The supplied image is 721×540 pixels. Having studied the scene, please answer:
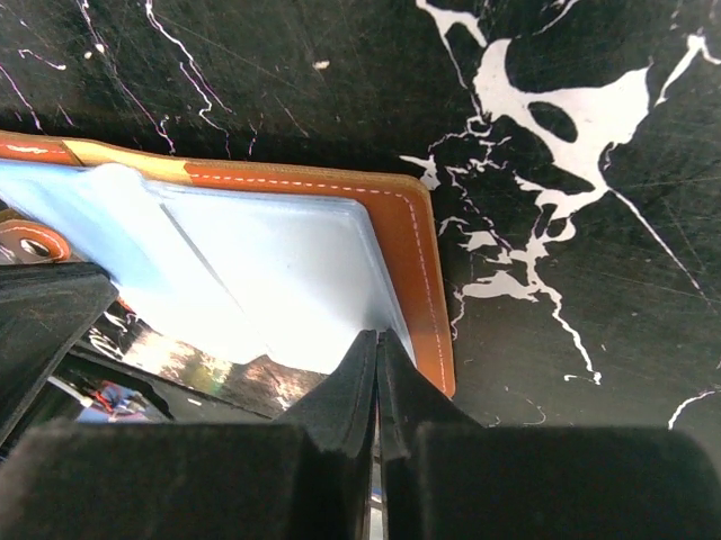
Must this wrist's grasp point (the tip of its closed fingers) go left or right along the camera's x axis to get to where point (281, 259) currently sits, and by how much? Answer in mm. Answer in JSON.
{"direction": "left", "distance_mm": 26}

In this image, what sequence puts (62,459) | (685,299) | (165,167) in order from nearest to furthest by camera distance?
(62,459)
(685,299)
(165,167)

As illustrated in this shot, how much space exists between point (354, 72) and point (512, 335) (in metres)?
0.08

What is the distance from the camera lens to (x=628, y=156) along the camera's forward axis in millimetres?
81

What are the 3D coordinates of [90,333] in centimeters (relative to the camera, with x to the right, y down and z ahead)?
(-17.0, 4.0, 31.3)

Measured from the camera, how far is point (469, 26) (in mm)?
75

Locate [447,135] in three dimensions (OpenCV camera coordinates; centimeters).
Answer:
(1.7, -2.5, 9.2)

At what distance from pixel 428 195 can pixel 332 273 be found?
37 mm

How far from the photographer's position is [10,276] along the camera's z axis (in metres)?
0.17

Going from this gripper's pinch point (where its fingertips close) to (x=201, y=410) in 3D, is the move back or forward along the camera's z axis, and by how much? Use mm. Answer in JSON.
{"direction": "forward", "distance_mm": 225}

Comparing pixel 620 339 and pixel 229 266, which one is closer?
pixel 620 339

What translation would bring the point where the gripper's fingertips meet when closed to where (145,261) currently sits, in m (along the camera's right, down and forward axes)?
(-0.077, -0.023, 0.018)

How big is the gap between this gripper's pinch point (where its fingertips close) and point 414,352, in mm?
14

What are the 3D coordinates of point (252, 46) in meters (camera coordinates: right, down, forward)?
(-0.020, -0.042, 0.094)

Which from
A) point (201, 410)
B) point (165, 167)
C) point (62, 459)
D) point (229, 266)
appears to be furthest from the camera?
point (201, 410)

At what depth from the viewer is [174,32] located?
0.10 m

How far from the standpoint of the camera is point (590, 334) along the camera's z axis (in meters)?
0.12

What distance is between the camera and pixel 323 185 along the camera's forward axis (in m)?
0.11

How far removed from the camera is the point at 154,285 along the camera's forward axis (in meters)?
0.18

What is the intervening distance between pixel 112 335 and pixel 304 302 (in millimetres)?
203

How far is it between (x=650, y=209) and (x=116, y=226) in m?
0.14

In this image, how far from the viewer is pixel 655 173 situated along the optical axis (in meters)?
0.08

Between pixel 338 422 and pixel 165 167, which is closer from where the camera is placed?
pixel 338 422

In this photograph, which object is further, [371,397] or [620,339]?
[620,339]

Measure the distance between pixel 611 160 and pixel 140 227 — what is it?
0.13m

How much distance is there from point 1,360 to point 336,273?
0.12 m

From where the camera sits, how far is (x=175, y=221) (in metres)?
0.14
